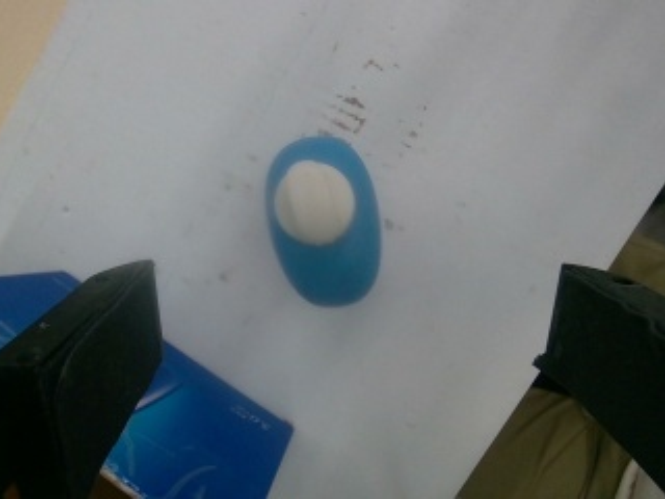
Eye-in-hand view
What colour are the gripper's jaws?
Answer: The gripper's jaws are black.
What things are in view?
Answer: There is a rounded blue object with a white round piece on it, a white sheet with brownish marks, part of a blue printed box or packet, some olive-brown fabric, and two black gripper jaws.
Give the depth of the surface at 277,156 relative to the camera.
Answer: 0.375 m
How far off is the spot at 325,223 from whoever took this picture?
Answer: 0.182 m
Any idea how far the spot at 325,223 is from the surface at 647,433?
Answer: 0.127 m
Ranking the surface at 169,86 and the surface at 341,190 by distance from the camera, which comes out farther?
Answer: the surface at 169,86
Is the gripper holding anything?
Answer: No, its jaws are open and empty.
